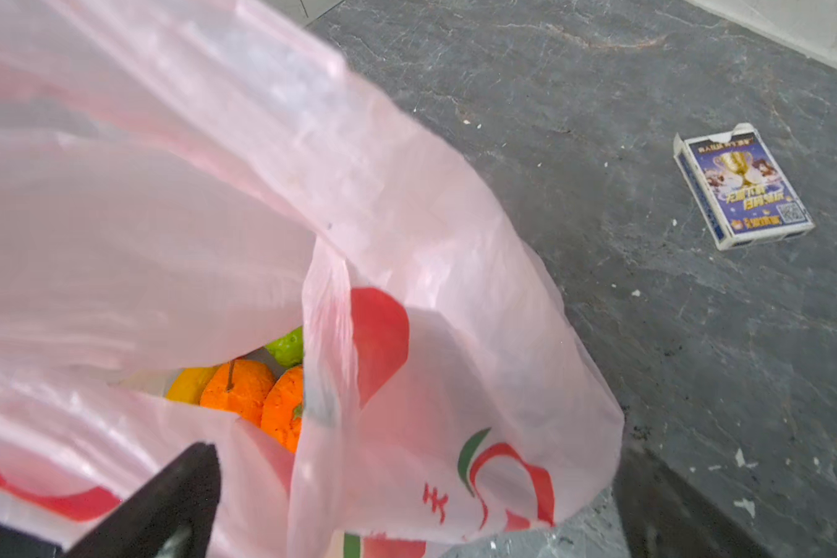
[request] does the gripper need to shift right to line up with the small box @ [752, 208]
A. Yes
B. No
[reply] A. Yes
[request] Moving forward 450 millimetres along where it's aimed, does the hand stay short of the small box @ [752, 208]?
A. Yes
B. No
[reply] B. No
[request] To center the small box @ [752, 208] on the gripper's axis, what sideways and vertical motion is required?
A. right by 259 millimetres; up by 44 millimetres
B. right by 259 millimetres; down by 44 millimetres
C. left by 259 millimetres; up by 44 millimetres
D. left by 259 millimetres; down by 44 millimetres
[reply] B. right by 259 millimetres; down by 44 millimetres
